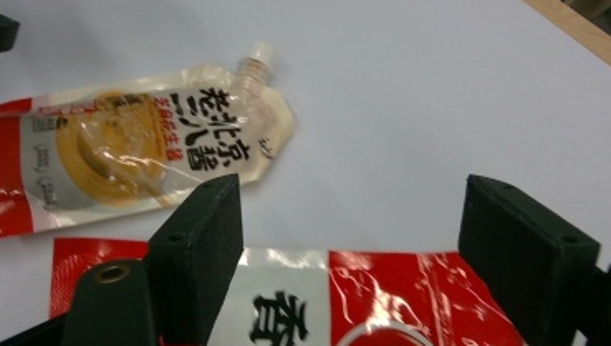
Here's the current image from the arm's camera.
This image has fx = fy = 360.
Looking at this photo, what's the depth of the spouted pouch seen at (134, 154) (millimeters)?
189 mm
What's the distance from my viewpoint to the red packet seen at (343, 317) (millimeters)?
170 mm
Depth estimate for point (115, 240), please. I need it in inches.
6.6 in
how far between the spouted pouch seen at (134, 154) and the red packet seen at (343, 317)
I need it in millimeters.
133 mm
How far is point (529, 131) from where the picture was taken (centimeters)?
25.0 cm
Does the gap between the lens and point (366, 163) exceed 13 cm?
yes
